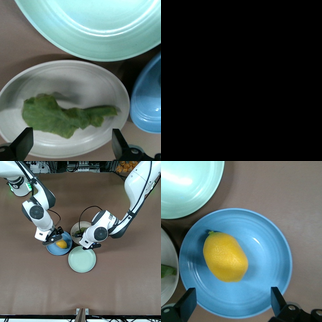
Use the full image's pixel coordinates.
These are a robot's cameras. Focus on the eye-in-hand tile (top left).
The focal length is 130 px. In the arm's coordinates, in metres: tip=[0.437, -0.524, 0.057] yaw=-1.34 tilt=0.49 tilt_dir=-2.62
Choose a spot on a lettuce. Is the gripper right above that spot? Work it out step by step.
Lettuce: at (59, 117)
Where the gripper would land: (68, 104)
Error right in the picture ≈ -0.016 m
Error up in the picture ≈ -0.010 m
Picture right, in the arm's axes = (cos(yaw), sin(yaw)) = (cos(-1.34), sin(-1.34)) = (0.229, -0.973)
Picture up, in the arm's axes = (-sin(yaw), cos(yaw)) = (0.973, 0.229)
Move = error right · picture right + error up · picture up = -0.016 · (0.229, -0.973) + (-0.010) · (0.973, 0.229) = (-0.013, 0.013) m
New position = tip + move = (0.437, -0.524) + (-0.013, 0.013) = (0.424, -0.511) m
Distance to move = √((-0.013)² + 0.013²) = 0.018 m
Lined up (within 0.02 m)? 0.018 < 0.02, so yes
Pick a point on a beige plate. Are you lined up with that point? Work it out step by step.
Beige plate: at (11, 100)
Where the gripper would land: (68, 104)
Error right in the picture ≈ -0.078 m
Error up in the picture ≈ 0.027 m
Picture right, in the arm's axes = (cos(yaw), sin(yaw)) = (cos(-1.34), sin(-1.34)) = (0.229, -0.973)
Picture up, in the arm's axes = (-sin(yaw), cos(yaw)) = (0.973, 0.229)
Move = error right · picture right + error up · picture up = -0.078 · (0.229, -0.973) + 0.027 · (0.973, 0.229) = (0.008, 0.082) m
New position = tip + move = (0.437, -0.524) + (0.008, 0.082) = (0.445, -0.442) m
Distance to move = √(0.008² + 0.082²) = 0.082 m
Lined up (within 0.02 m)? 0.082 ≥ 0.02, so no
